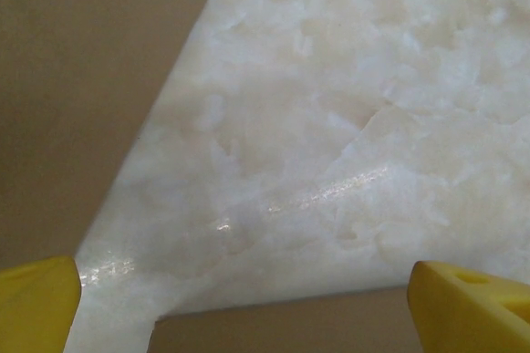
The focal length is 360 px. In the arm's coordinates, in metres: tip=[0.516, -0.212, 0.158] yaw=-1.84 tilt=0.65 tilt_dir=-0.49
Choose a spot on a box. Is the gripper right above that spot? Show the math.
Box: at (197, 339)
Where the gripper would land: (207, 237)
Offset right in the picture ~ -0.006 m
Offset up in the picture ~ -0.056 m
Picture right, in the arm's axes = (cos(yaw), sin(yaw)) = (cos(-1.84), sin(-1.84)) = (-0.266, -0.964)
Picture up, in the arm's axes = (-sin(yaw), cos(yaw)) = (0.964, -0.266)
Move = offset right * picture right + offset up * picture up = -0.006 * (-0.266, -0.964) + (-0.056) * (0.964, -0.266) = (-0.052, 0.021) m
New position = tip + move = (0.516, -0.212) + (-0.052, 0.021) = (0.464, -0.191) m
Length of the move = sqrt((-0.052)**2 + 0.021**2) = 0.056 m
Lined up (within 0.02 m)? 0.056 >= 0.02, so no
